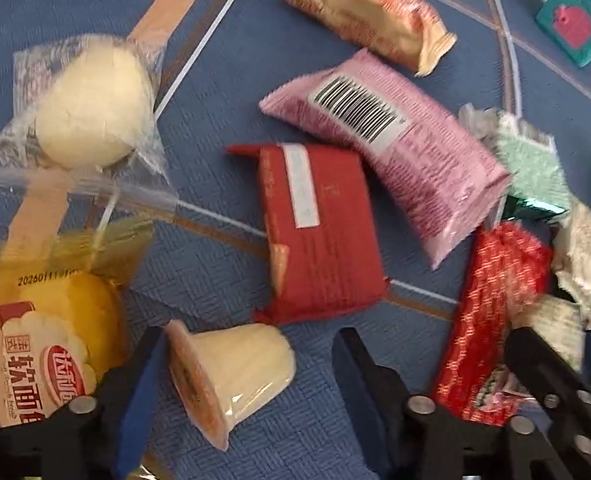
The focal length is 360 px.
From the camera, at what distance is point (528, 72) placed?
0.216m

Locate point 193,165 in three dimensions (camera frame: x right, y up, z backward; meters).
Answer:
(-0.044, 0.033, -0.152)

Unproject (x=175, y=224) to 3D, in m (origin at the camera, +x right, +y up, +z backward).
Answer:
(-0.049, 0.006, -0.143)

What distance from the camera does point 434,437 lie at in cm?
6.6

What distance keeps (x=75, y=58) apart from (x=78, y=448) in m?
0.138

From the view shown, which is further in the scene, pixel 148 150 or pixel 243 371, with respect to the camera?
pixel 148 150

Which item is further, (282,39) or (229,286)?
(282,39)

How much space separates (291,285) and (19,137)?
0.117 m

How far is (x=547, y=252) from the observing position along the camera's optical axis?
0.171 meters

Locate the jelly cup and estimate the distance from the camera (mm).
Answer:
[244, 369], 107 mm

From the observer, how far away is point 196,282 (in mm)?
139

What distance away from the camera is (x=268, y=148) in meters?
0.134

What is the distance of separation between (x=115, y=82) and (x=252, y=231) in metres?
0.082

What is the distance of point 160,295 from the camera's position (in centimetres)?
13.5

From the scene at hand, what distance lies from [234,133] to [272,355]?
0.325 feet

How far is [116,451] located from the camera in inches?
2.35

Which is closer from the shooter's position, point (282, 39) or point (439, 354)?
point (439, 354)

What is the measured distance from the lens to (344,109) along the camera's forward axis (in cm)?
13.8
